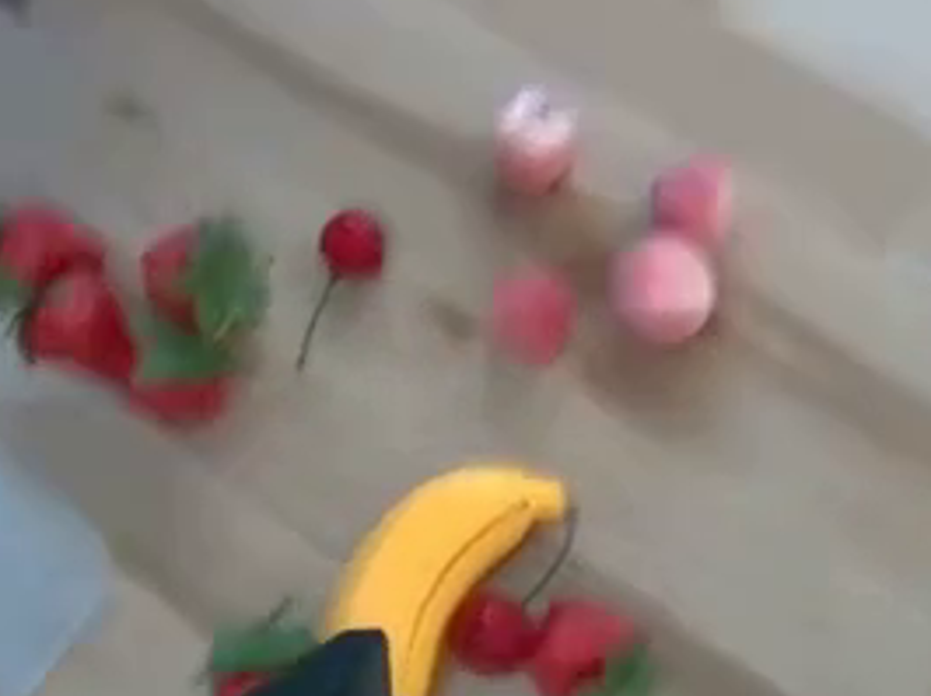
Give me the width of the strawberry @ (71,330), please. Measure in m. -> approximately 0.032 meters
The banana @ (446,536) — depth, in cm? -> approximately 32.8 centimeters
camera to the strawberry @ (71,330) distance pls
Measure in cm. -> approximately 35.7 centimeters
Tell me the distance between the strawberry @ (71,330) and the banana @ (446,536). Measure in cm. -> approximately 14.0 centimeters
